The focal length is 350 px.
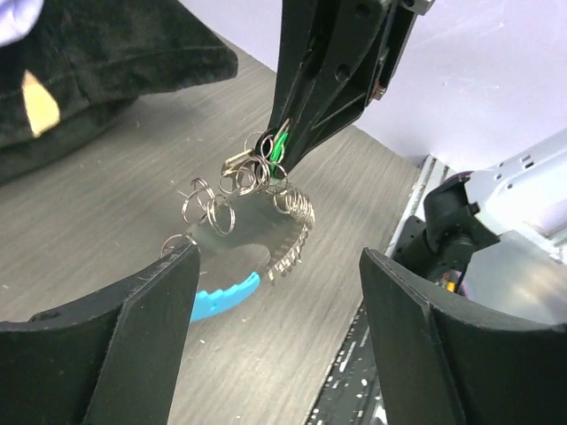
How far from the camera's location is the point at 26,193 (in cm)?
38.0

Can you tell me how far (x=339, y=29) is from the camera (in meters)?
0.175

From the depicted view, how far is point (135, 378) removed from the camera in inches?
3.69

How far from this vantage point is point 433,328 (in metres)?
0.085

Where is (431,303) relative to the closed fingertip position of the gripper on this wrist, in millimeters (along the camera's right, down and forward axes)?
(39, 5, -63)

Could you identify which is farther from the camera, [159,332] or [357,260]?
[357,260]

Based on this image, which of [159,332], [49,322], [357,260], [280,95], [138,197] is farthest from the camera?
[357,260]

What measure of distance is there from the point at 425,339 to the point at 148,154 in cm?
45.6

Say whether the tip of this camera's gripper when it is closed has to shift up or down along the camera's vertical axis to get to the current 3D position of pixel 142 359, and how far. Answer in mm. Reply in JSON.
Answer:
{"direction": "down", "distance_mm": 25}

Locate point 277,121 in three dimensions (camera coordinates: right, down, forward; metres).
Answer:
(-0.004, -0.057, 0.215)

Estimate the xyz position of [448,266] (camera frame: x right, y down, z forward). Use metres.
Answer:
(0.208, 0.066, 0.435)

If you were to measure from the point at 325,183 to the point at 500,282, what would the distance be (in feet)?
1.072

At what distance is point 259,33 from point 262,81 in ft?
0.434

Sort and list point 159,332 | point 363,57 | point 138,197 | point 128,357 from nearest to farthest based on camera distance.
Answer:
point 128,357 → point 159,332 → point 363,57 → point 138,197

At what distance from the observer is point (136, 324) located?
94mm

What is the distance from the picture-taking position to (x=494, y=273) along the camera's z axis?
1.857ft

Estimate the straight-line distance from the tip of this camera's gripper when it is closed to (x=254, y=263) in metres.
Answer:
0.281

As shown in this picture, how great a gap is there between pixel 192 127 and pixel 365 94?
36.5cm

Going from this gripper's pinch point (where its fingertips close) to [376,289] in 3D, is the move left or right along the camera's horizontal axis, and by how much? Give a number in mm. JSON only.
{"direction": "right", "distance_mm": 38}

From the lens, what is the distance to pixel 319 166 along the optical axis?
580 mm

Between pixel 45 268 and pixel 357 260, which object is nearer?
pixel 45 268

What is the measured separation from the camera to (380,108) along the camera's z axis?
0.712 m

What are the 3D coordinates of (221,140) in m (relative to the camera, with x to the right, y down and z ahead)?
(-0.097, -0.114, 0.536)

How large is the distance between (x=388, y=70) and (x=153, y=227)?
30.8 cm

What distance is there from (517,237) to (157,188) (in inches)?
25.32

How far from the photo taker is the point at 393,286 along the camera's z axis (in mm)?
113

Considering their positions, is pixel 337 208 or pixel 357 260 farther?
pixel 337 208
